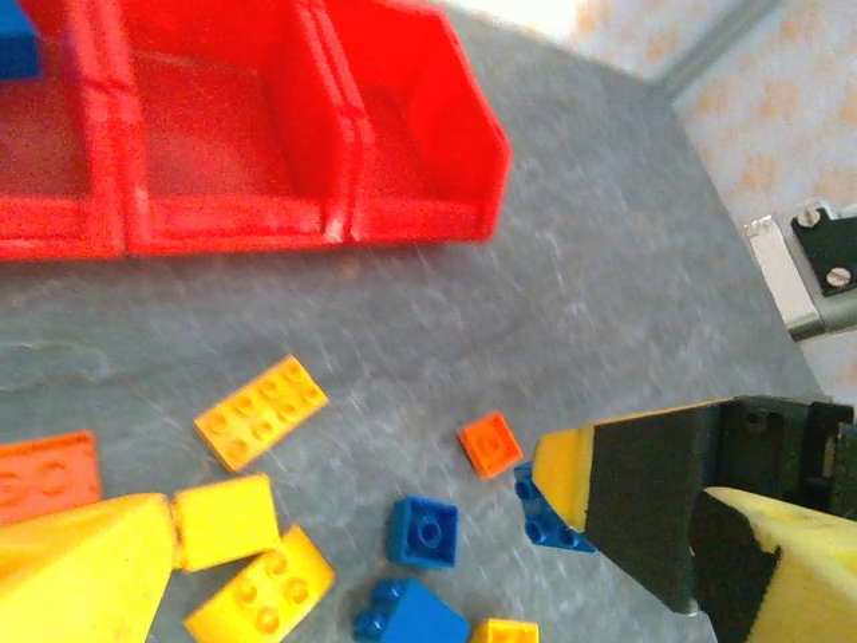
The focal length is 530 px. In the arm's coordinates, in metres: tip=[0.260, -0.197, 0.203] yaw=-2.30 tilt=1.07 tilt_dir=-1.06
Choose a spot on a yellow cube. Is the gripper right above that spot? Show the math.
Yellow cube: at (225, 523)
Going straight down, the gripper lands at: (227, 581)
Error right in the picture ≈ -0.007 m
Error up in the picture ≈ 0.022 m
Picture right, in the arm's axes = (cos(yaw), sin(yaw)) = (cos(-2.30), sin(-2.30)) = (-0.666, -0.746)
Picture up, in the arm's axes = (-sin(yaw), cos(yaw)) = (0.746, -0.666)
Move = error right * picture right + error up * picture up = -0.007 * (-0.666, -0.746) + 0.022 * (0.746, -0.666) = (0.021, -0.009) m
New position = tip + move = (0.260, -0.197) + (0.021, -0.009) = (0.281, -0.206) m
Distance to move = sqrt(0.021^2 + (-0.009)^2) = 0.023 m
Lined up (within 0.02 m)? 0.023 >= 0.02, so no
